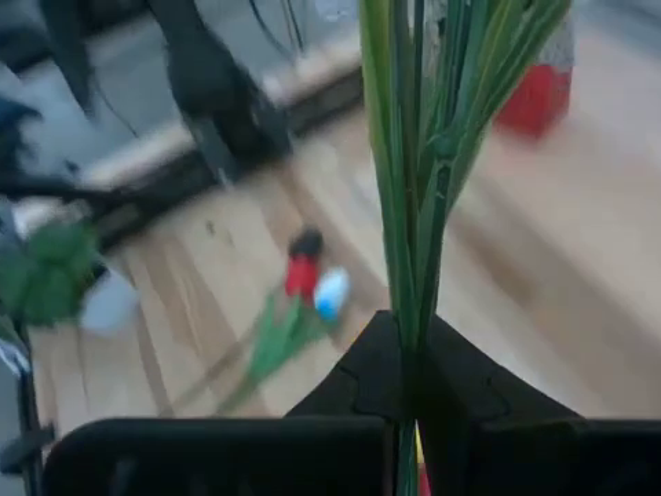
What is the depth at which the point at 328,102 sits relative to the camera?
658mm

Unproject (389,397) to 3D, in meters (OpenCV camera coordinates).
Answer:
(0.009, 0.022, 0.064)

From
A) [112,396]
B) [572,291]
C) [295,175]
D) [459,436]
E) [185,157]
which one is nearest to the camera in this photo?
[459,436]

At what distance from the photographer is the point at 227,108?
22.42 inches

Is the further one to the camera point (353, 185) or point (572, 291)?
point (353, 185)

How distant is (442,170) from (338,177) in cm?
50.2

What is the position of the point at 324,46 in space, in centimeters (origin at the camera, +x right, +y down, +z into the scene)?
(-0.9, -33.7, 74.9)

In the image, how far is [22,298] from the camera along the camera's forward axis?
443 millimetres

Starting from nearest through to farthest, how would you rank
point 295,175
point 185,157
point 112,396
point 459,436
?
1. point 459,436
2. point 112,396
3. point 295,175
4. point 185,157

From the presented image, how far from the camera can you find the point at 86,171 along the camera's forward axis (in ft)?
2.365

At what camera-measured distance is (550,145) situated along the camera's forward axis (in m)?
0.350

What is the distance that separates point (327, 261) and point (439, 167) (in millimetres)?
431

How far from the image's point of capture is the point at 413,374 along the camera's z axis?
8.9 centimetres

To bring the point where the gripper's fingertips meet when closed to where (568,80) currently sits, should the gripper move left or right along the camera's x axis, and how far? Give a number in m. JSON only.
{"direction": "right", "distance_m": 0.159}

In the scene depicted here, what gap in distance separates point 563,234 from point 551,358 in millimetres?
153

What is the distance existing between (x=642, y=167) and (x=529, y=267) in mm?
162

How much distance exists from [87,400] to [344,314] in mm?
300

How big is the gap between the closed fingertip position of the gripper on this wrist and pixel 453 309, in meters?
0.365

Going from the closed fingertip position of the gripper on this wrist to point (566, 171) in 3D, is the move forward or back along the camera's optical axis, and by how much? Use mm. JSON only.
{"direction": "forward", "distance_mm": 225}

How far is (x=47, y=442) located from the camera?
489 millimetres

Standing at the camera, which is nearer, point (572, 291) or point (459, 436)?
point (459, 436)

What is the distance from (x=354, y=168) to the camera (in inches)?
23.32

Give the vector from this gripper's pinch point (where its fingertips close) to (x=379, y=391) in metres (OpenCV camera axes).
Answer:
(-0.011, 0.002, -0.042)

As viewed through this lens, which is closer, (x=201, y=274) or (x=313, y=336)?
(x=313, y=336)

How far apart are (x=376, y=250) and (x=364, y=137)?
0.187m

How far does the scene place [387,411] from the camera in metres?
0.060

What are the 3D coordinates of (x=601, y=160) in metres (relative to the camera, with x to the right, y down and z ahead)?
(0.209, -0.067, 0.330)
